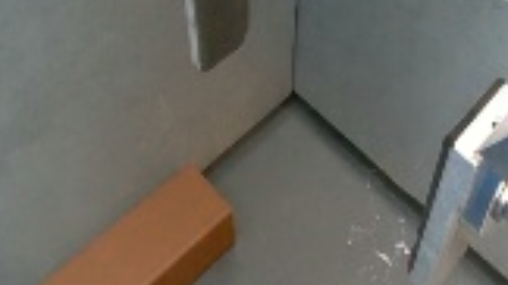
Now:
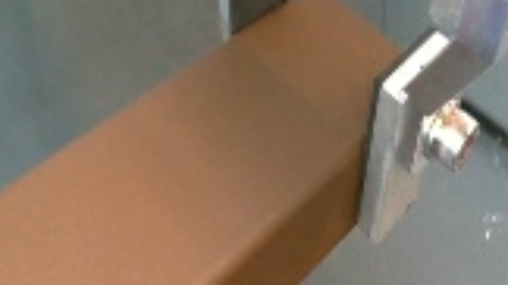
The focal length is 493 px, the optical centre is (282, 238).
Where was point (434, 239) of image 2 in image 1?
[310, 242]
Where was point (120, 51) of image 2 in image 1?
[82, 101]
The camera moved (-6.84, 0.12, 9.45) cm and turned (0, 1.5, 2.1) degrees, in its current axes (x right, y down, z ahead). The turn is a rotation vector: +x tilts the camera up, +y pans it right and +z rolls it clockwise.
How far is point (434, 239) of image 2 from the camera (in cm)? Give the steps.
In image 1: (310, 242)
Lens distortion: small
Corrected for the turn = (310, 242) rotated by (0, -1.5, -2.1) degrees = (297, 241)
Shift in x = 297 - 434 = -137 px
Pixels from centre = 297 - 282 = 15 px
Depth = (focal length * move right - pixels from centre * move ahead) / shift = (493 * (-6.84) - 15 * 9.45) / (-137) = (-3372.12 - 141.75) / (-137) = -3513.87 / (-137) = 25.6 cm
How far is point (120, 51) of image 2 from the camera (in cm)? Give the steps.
In image 1: (82, 101)
Lens distortion: small, but non-square pixels can throw off triangulation
Depth by eye: about 22.3 cm
